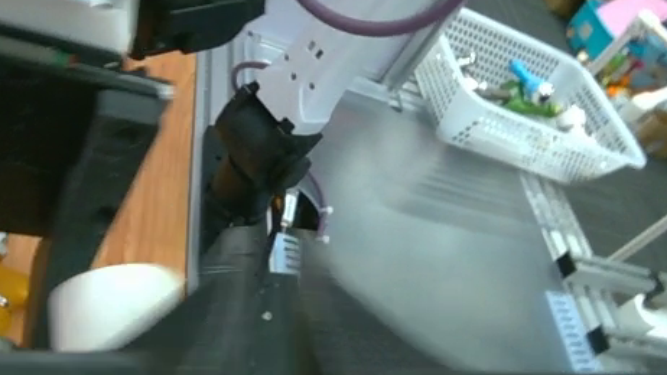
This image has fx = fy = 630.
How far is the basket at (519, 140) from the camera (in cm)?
96.3
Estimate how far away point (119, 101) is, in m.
0.201
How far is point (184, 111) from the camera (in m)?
0.719
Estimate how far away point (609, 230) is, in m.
2.591
